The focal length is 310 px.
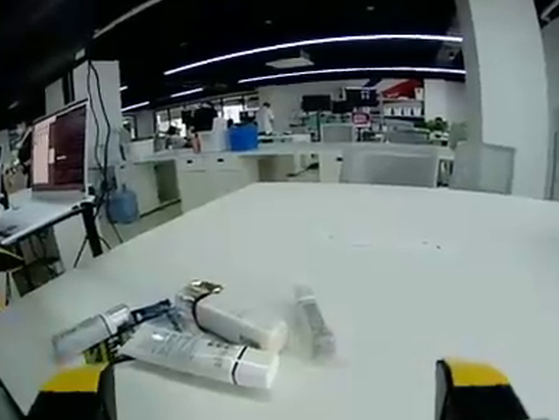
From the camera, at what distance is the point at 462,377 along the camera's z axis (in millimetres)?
73

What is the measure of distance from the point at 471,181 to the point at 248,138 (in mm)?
2143

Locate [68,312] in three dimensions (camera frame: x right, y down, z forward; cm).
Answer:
(-34.8, 16.2, 39.4)

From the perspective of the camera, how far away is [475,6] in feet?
5.693

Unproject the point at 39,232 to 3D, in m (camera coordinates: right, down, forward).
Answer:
(-0.491, 0.037, 0.483)

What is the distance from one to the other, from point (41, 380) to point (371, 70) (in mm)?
6057

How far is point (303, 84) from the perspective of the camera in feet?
18.103

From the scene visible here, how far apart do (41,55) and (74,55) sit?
0.536 feet

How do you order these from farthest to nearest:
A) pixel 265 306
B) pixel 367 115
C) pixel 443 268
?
1. pixel 367 115
2. pixel 443 268
3. pixel 265 306

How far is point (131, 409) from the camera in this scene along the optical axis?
0.746 ft

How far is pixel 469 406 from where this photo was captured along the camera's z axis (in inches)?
2.32

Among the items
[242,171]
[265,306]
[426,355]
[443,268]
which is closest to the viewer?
[426,355]

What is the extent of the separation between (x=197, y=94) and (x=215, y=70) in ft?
1.941

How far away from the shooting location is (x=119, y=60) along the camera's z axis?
14.521 feet

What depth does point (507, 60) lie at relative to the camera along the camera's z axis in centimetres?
177.9

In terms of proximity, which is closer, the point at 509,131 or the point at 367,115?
the point at 509,131

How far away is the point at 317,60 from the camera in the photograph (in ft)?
17.609

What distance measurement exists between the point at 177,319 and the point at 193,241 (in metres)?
0.318

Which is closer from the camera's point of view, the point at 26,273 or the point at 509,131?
the point at 26,273

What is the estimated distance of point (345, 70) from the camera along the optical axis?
5282 millimetres

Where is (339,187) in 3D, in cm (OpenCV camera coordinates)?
(22.4, -8.5, 112.3)

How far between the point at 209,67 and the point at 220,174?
3.436 metres

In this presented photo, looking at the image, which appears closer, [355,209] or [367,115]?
[355,209]
